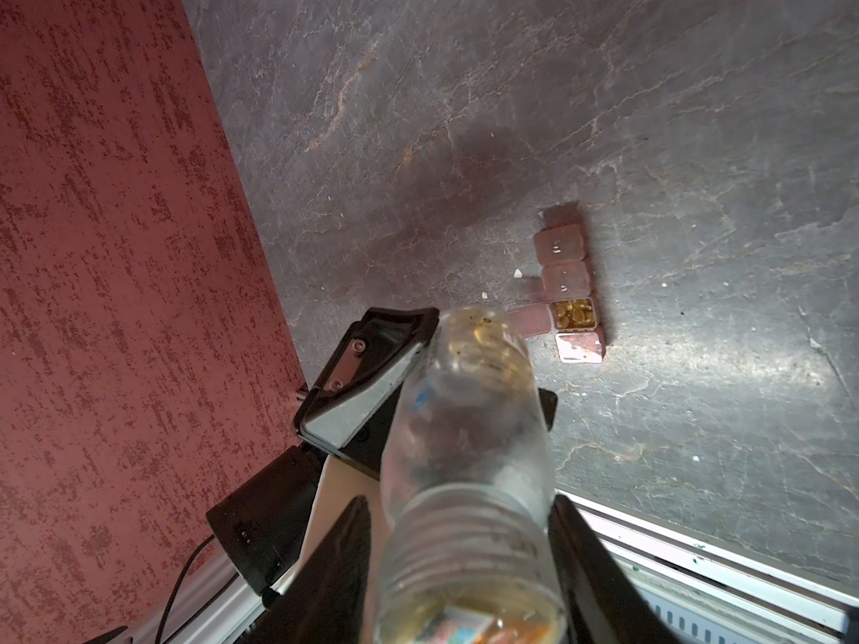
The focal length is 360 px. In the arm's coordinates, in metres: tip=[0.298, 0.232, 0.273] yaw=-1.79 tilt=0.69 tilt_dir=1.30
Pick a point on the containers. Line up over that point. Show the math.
Containers: at (566, 279)
Where the gripper would land: (663, 265)
Error right in the image ≈ -0.066 m
Error up in the image ≈ -0.019 m
Image right, in the arm's axes = (cos(yaw), sin(yaw)) = (cos(-1.79), sin(-1.79)) = (-0.217, -0.976)
Image up, in the arm's axes = (-sin(yaw), cos(yaw)) = (0.976, -0.217)
Move = error right · image right + error up · image up = -0.066 · (-0.217, -0.976) + (-0.019) · (0.976, -0.217) = (-0.004, 0.069) m
Goal = tip + move = (0.298, 0.232) + (-0.004, 0.069) = (0.294, 0.301) m
Distance to move = √((-0.004)² + 0.069²) = 0.069 m
Lined up before moving (within 0.02 m)? 0.069 ≥ 0.02, so no
